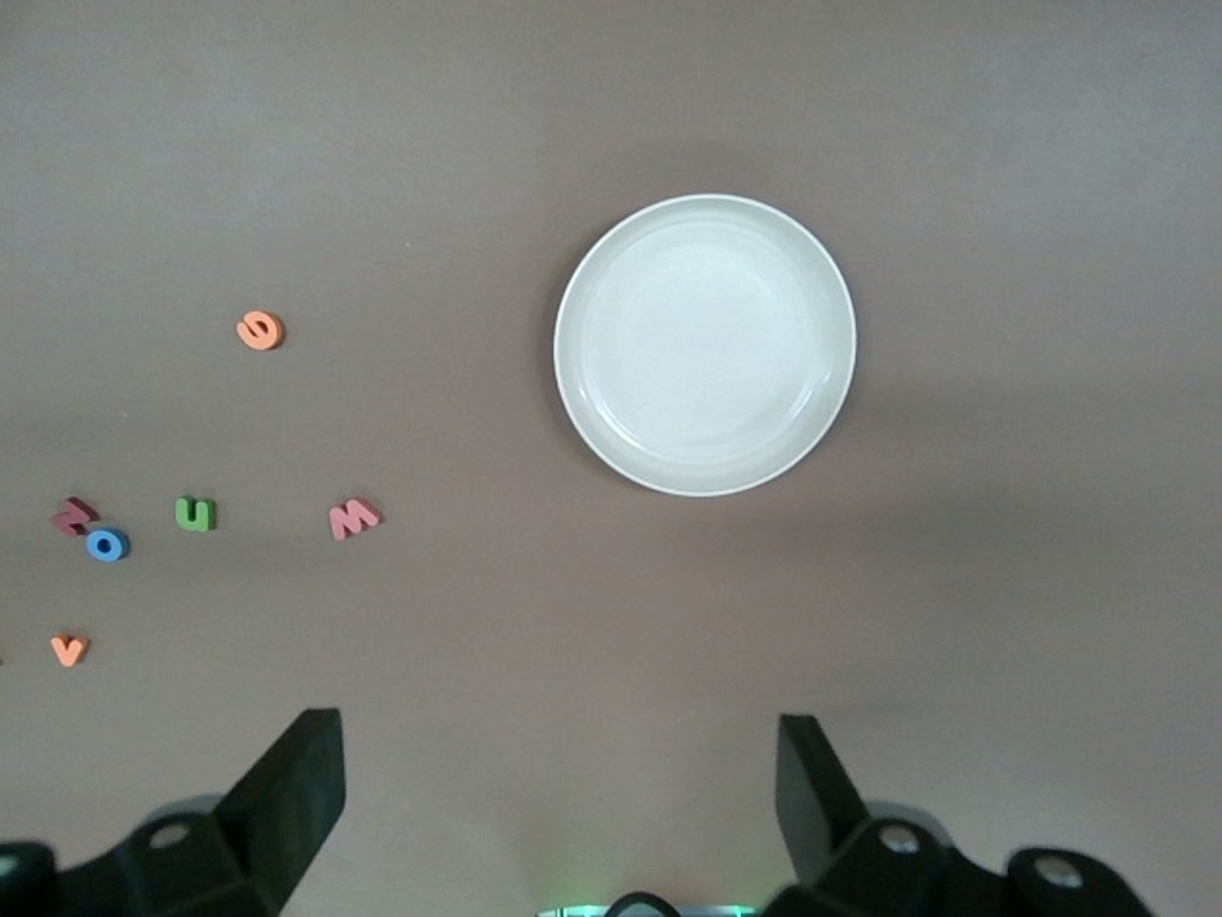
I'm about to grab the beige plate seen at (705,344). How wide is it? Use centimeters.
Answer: 19.8 centimeters
